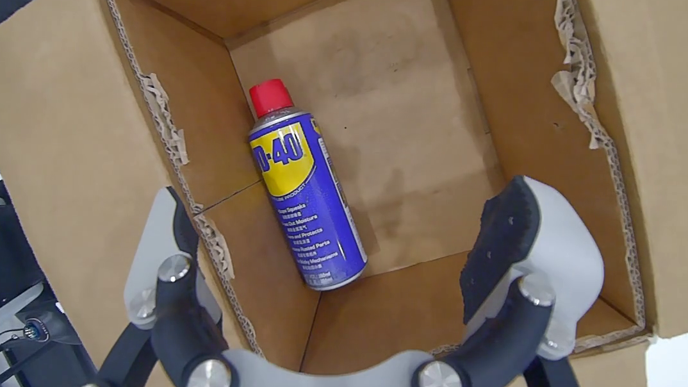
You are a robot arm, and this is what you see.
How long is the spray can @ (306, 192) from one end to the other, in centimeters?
Probably 19.2 cm.
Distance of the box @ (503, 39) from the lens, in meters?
Around 0.209 m.
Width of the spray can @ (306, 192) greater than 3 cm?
Yes.
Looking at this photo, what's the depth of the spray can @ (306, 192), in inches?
Depth: 10.3 in.
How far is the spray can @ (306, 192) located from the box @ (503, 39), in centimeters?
Around 18.9 cm.
